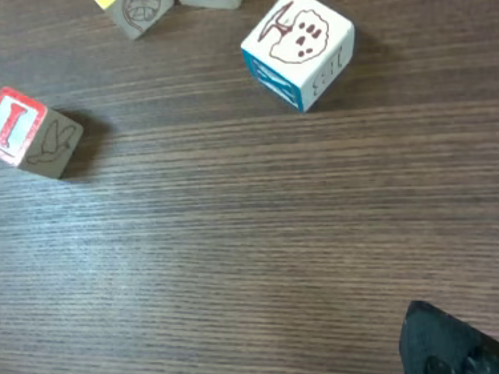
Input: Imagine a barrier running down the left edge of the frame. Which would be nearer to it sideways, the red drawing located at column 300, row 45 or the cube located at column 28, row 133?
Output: the cube
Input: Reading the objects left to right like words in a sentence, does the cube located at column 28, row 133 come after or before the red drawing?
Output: before
